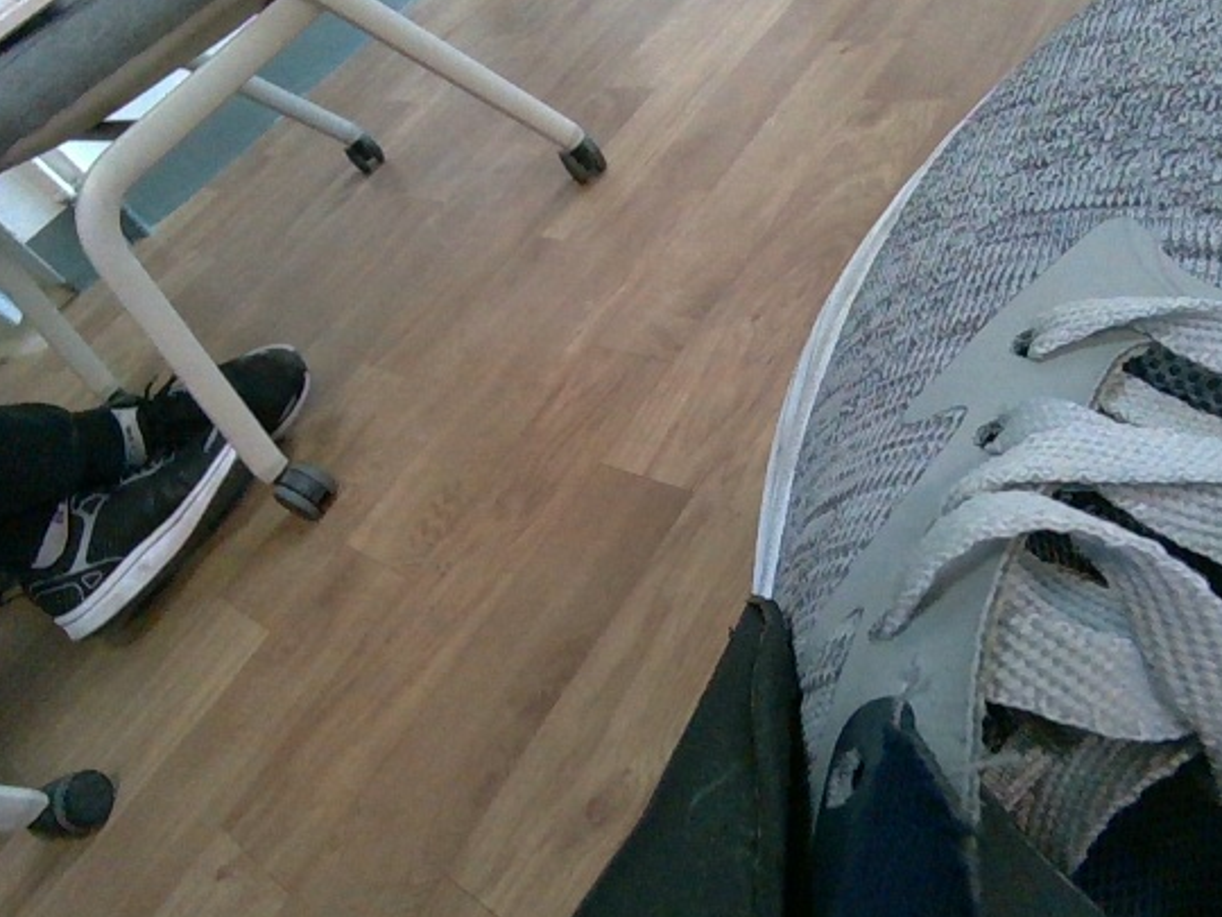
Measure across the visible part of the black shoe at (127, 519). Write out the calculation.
Physical span ≈ 11.0 cm
Edges: (100, 492), (175, 568)
Apparent span = √((175 - 100)² + (568 - 492)²) = 107 px
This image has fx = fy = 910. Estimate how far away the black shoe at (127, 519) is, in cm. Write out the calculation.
Depth = focal length × physical span / apparent span = 910 × 11.0 / 107 = 93.6 cm
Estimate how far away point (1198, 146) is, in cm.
11.6
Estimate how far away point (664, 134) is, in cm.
119.6
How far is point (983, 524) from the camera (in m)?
0.074
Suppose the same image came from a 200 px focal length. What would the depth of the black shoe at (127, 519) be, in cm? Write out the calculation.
Depth = focal length × physical span / apparent span = 200 × 11.0 / 107 = 20.6 cm
